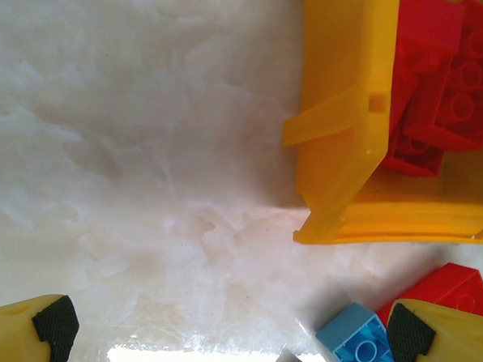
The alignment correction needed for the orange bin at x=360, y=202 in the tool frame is 2.2 inches right and 0.3 inches up.
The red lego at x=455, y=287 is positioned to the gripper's right.
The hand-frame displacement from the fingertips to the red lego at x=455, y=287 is 5.1 inches right, 2.1 inches down and 2.8 inches forward.
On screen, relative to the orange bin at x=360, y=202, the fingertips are lower.
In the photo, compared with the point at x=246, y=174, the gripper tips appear lower.
